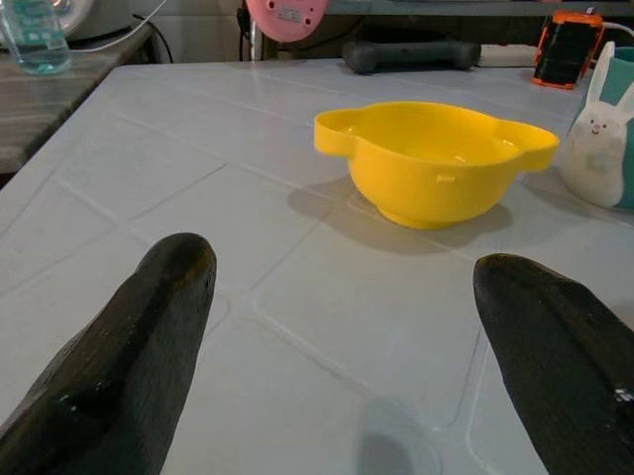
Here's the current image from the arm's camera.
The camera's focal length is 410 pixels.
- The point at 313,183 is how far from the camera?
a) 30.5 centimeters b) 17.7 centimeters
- a)
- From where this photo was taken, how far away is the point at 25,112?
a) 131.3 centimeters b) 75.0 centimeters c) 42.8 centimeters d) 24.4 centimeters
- c)
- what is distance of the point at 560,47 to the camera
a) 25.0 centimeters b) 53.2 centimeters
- b)
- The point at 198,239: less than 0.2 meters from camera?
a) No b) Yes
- b)
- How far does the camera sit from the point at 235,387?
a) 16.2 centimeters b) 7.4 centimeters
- a)
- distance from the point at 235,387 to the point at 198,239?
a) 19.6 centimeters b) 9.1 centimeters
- b)
